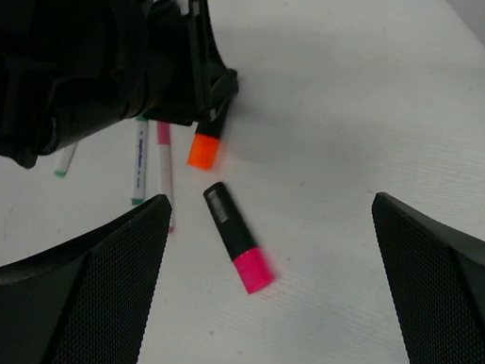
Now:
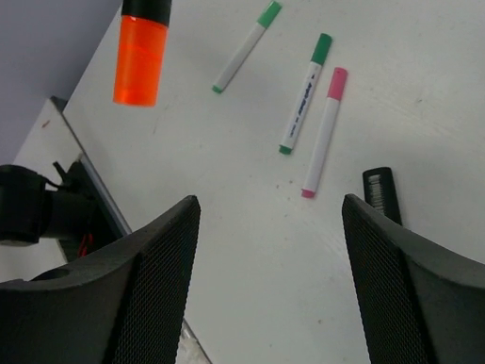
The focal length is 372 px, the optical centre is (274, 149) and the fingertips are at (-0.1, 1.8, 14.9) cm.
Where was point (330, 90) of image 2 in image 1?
[158, 138]
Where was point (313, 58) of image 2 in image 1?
[137, 118]
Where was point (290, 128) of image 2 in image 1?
[135, 181]
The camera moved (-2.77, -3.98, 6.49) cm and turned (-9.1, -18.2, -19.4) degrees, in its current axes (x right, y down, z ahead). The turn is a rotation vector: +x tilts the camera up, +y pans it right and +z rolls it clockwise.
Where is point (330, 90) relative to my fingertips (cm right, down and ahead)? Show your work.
Same point in image 1: (158, 138)
Lens distortion: small
With the camera's turn undone = (158, 138) rotated by (9.1, 18.2, 19.4) degrees = (296, 63)
Disparity in x = 296 - 330 = -34 px
Pixels from centre = 296 - 274 = 22 px
Depth = (focal length * move right - pixels from centre * move ahead) / disparity = (372 * (-2.77) - 22 * 6.49) / (-34) = (-1030.44 - 142.78) / (-34) = -1173.22 / (-34) = 34.5 cm
Right of the camera = (x - centre x) * depth / focal length = (330 - 274) * 34.5 / 372 = 5.2 cm
Down from the camera = (y - centre y) * depth / focal length = (90 - 149) * 34.5 / 372 = -5.5 cm
From the fingertips = (right, down, depth) - fingertips = (5.2, -5.5, 34.5) - (-0.1, 1.8, 14.9) = (5.3, -7.3, 19.6) cm
Between the fingers? no
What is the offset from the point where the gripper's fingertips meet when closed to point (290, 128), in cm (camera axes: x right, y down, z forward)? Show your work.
Same point in image 1: (135, 181)
Lens distortion: small
With the camera's turn undone = (135, 181) rotated by (9.1, 18.2, 19.4) degrees = (264, 96)
Disparity in y = 96 - 128 = -32 px
Pixels from centre = 96 - 149 = -53 px
Depth = (focal length * move down - pixels from centre * move ahead) / disparity = (372 * (-3.98) - (-53) * 6.49) / (-32) = (-1480.56 - (-343.97)) / (-32) = -1136.59 / (-32) = 35.5 cm
Right of the camera = (x - centre x) * depth / focal length = (290 - 274) * 35.5 / 372 = 1.5 cm
Down from the camera = (y - centre y) * depth / focal length = (128 - 149) * 35.5 / 372 = -2.0 cm
From the fingertips = (right, down, depth) - fingertips = (1.5, -2.0, 35.5) - (-0.1, 1.8, 14.9) = (1.6, -3.8, 20.6) cm
Between the fingers? no
